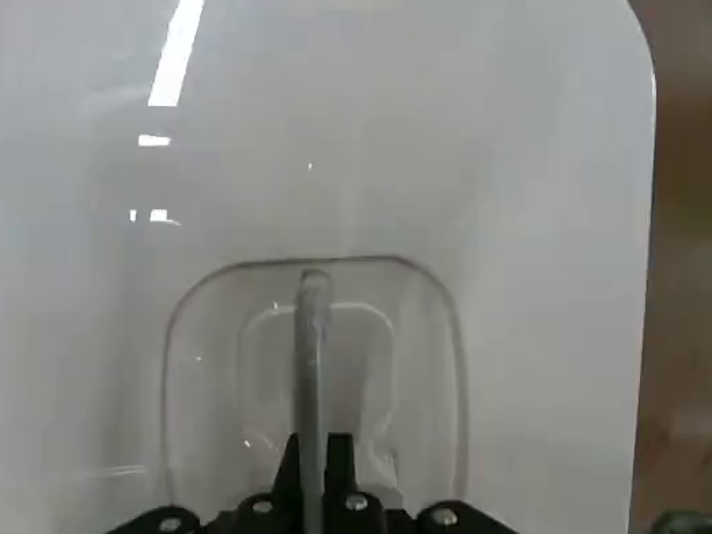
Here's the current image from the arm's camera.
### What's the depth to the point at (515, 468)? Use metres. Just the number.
0.172

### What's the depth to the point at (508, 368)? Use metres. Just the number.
0.169

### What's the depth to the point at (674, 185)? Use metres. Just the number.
0.544

